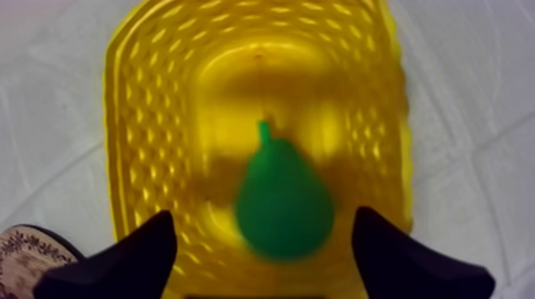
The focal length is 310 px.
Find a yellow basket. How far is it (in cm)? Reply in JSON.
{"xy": [120, 119], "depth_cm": 17.9}
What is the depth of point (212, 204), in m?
0.264
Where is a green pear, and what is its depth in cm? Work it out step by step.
Position in the image: (283, 207)
Opposite edges: (270, 258), (302, 155)
Apparent span = sqrt((302 - 270)**2 + (258 - 155)**2) = 108 px
Physical span ~ 9.2 cm
Distance from the camera = focal length * physical span / apparent span = 310 * 9.2 / 108 = 26.4 cm
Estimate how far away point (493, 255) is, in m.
0.242
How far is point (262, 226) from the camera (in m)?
0.254
